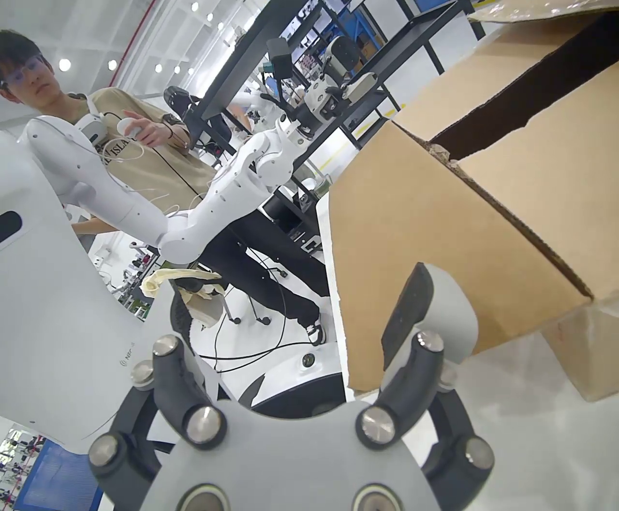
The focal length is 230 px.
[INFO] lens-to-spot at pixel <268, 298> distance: 1.095 m
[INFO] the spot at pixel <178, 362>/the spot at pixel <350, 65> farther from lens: The spot at pixel <350, 65>
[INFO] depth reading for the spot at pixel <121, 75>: 4.150 m
